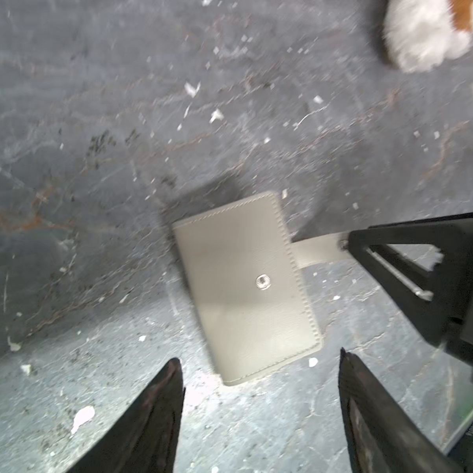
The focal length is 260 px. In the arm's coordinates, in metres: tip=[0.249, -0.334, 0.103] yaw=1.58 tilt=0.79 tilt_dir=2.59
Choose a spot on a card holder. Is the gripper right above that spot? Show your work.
Card holder: pixel (246, 285)
Where the gripper would land: (195, 330)
Error right in the image ≈ 0.024 m
Error up in the image ≈ 0.028 m
Image right, in the arm's axes = (cos(yaw), sin(yaw)) = (cos(1.58), sin(1.58)) = (-0.009, 1.000)
Image up, in the arm's axes = (-sin(yaw), cos(yaw)) = (-1.000, -0.009)
Move = error right * image right + error up * image up = 0.024 * (-0.009, 1.000) + 0.028 * (-1.000, -0.009) = (-0.028, 0.024) m
Target = tip + move = (0.249, -0.334) + (-0.028, 0.024) = (0.221, -0.310) m
Distance to move = sqrt((-0.028)^2 + 0.024^2) = 0.037 m
Lined up (within 0.02 m)? 0.037 >= 0.02, so no
